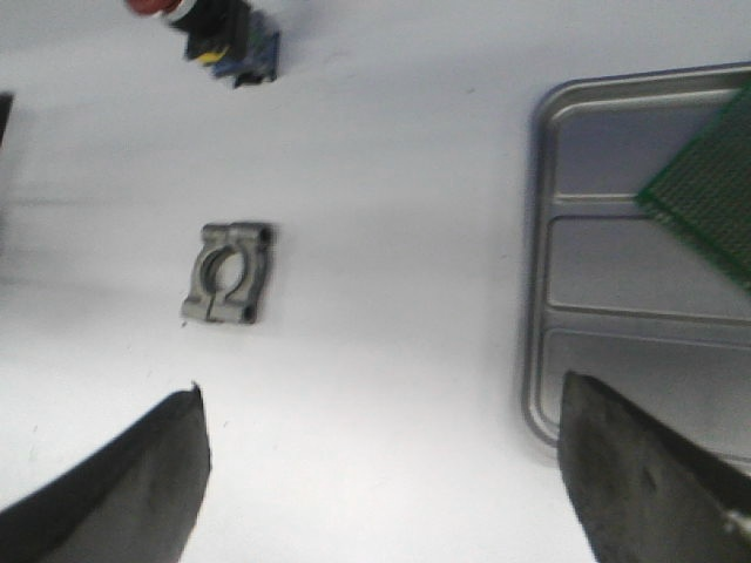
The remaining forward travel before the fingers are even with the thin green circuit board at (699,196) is 108 mm.
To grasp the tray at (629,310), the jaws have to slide right.
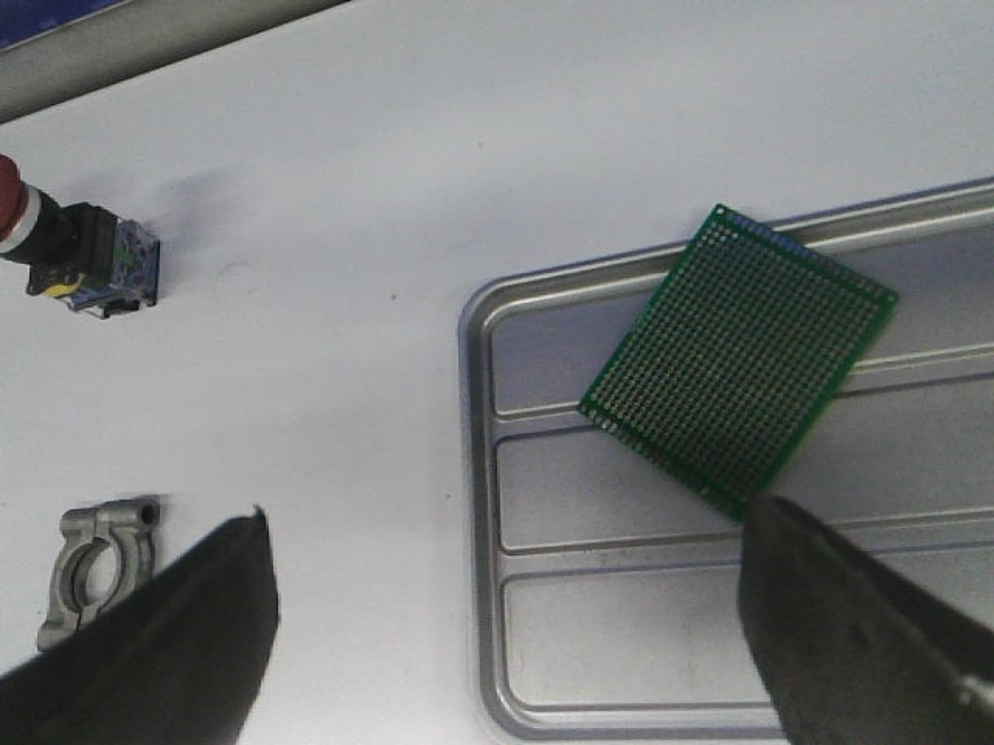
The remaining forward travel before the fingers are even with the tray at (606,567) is 98 mm.
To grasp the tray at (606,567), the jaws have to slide right.
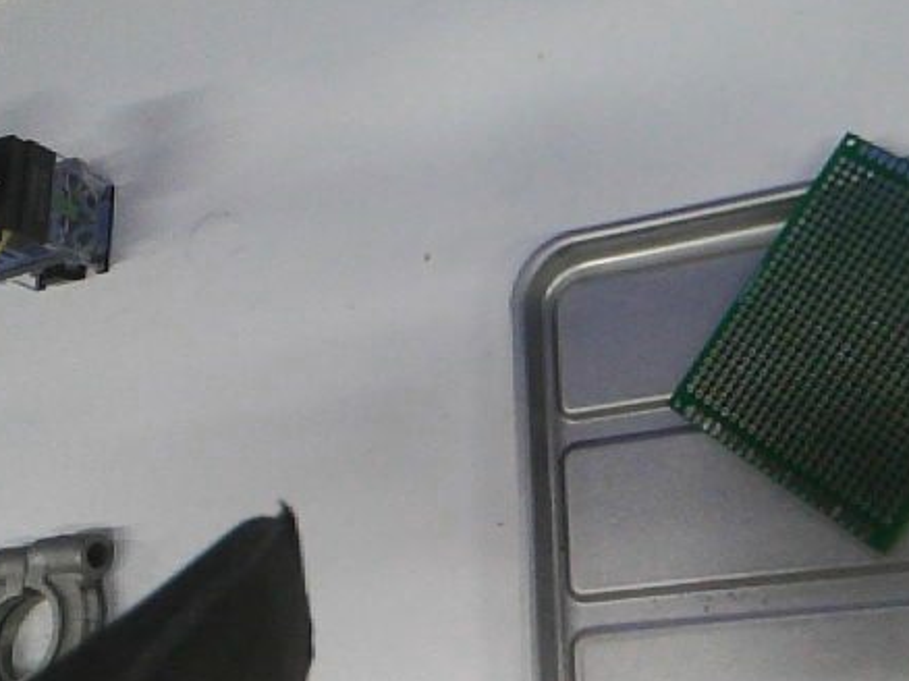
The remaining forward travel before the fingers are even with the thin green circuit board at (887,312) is 129 mm.
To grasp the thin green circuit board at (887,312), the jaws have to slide right.
